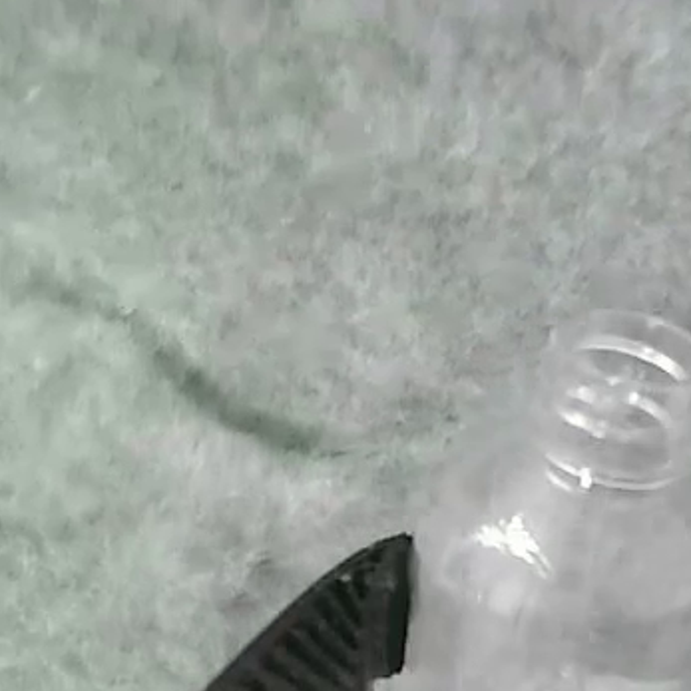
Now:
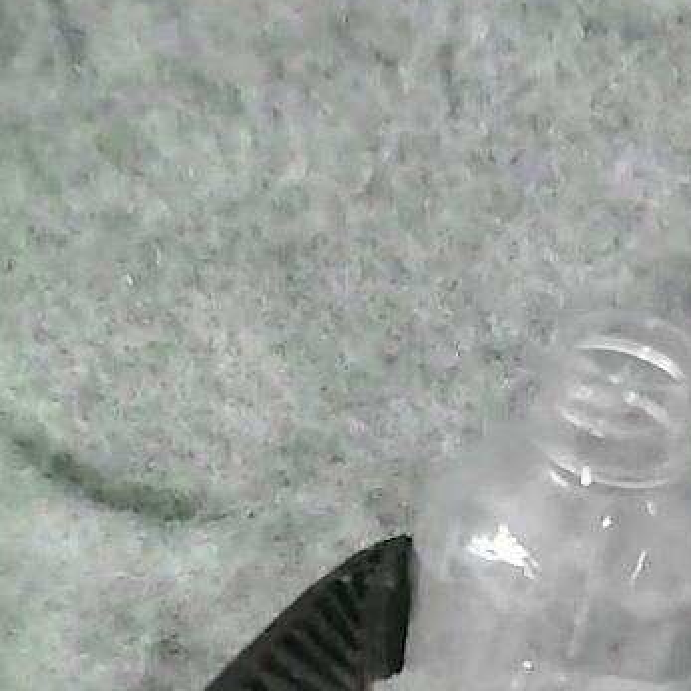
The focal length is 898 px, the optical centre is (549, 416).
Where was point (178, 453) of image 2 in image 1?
[302, 388]
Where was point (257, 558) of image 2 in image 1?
[364, 497]
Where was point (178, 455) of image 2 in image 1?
[302, 390]
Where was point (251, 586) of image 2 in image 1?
[352, 523]
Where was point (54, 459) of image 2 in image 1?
[189, 376]
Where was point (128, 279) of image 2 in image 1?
[288, 220]
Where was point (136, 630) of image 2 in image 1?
[242, 547]
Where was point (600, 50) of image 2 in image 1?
out of view
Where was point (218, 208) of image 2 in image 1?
[384, 169]
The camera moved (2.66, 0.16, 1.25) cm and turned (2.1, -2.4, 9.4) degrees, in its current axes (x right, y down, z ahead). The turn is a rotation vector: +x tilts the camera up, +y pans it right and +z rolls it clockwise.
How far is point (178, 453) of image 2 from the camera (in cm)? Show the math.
In image 1: (302, 388)
Lens distortion: small
With the camera's turn undone = (302, 388) rotated by (-2.1, 2.4, -9.4) degrees = (343, 458)
Parallax in x = 343 - 178 = 165 px
Pixels from centre = 343 - 549 = -206 px
Depth = (focal length * move right - pixels from centre * move ahead) / parallax = (898 * 2.66 - (-206) * 1.25) / 165 = (2388.68 - (-257.5)) / 165 = 2646.18 / 165 = 16.0 cm
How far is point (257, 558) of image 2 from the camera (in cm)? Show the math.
In image 1: (364, 497)
Lens distortion: small
With the camera's turn undone = (364, 497) rotated by (-2.1, 2.4, -9.4) degrees = (420, 555)
Parallax in x = 420 - 257 = 163 px
Pixels from centre = 420 - 549 = -129 px
Depth = (focal length * move right - pixels from centre * move ahead) / parallax = (898 * 2.66 - (-129) * 1.25) / 163 = (2388.68 - (-161.25)) / 163 = 2549.93 / 163 = 15.6 cm
